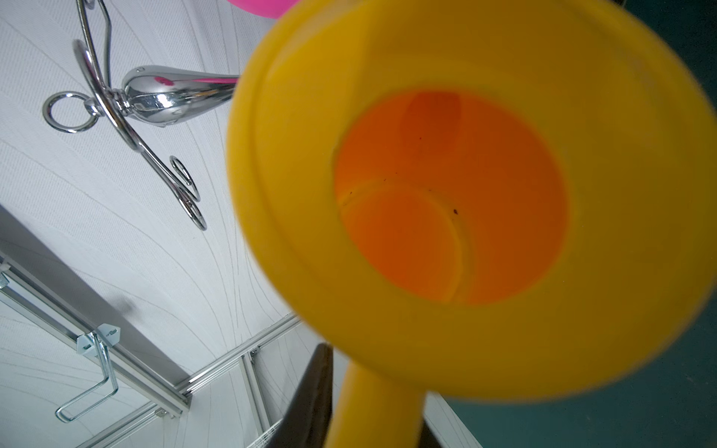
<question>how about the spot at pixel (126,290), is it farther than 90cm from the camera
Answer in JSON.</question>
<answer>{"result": false}</answer>
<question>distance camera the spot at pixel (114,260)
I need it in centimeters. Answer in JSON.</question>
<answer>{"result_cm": 49.1}</answer>
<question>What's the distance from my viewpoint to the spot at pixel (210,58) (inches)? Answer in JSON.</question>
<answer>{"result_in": 15.8}</answer>
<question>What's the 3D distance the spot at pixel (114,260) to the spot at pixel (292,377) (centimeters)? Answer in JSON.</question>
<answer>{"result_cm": 51.9}</answer>
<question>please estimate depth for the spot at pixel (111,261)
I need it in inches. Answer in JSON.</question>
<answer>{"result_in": 19.2}</answer>
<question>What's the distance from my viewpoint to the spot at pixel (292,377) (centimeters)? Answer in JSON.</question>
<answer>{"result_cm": 73.2}</answer>
